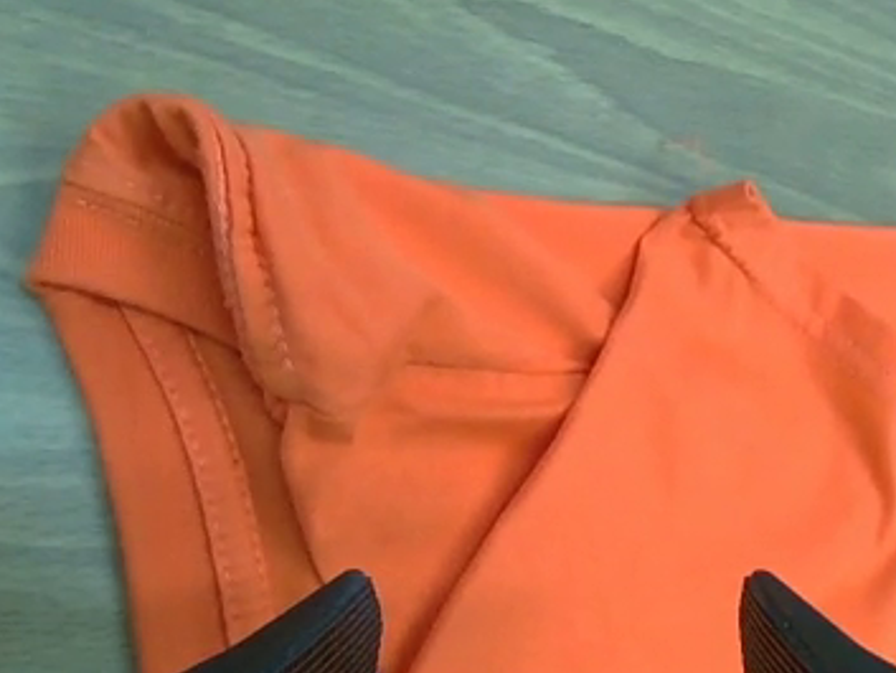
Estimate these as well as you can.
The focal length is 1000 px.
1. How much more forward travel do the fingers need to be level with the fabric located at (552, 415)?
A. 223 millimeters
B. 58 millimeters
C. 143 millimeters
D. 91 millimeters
D. 91 millimeters
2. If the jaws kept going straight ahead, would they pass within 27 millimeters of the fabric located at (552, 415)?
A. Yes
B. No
B. No
